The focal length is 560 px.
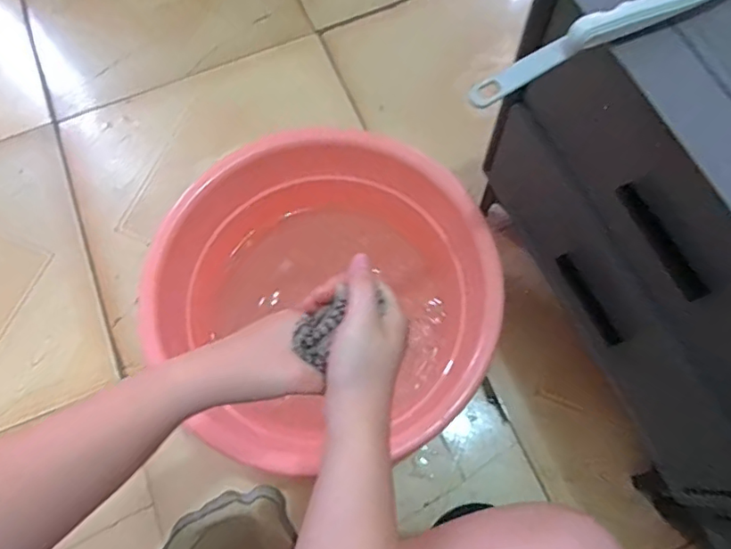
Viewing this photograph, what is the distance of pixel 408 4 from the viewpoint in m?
1.019

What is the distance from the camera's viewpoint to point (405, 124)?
3.104 ft

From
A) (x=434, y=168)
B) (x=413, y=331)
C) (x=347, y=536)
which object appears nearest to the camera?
(x=347, y=536)

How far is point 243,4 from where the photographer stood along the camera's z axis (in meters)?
1.010

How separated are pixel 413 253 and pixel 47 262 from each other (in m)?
0.581

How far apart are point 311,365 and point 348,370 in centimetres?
5.7

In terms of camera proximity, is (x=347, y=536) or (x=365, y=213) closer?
(x=347, y=536)

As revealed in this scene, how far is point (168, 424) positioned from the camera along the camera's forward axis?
377 millimetres

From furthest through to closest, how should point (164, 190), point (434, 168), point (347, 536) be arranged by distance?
point (164, 190), point (434, 168), point (347, 536)

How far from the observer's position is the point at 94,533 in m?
0.741

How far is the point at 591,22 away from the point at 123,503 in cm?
78.7

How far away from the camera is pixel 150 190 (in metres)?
0.912

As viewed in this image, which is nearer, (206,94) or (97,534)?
(97,534)

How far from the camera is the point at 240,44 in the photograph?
3.250ft

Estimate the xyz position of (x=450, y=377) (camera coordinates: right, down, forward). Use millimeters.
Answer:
(105, 127, 685)

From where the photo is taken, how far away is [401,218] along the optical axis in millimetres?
849

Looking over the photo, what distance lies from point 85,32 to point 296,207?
0.569 m

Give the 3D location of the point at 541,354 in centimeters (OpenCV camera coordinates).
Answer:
(25.3, 11.5, 79.9)

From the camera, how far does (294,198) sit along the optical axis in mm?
841

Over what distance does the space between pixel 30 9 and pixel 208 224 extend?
2.147ft

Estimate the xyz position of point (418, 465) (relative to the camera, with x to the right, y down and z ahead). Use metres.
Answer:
(0.073, 0.263, 0.762)

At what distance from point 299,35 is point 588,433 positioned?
813 millimetres

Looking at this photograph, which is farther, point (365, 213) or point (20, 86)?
point (20, 86)
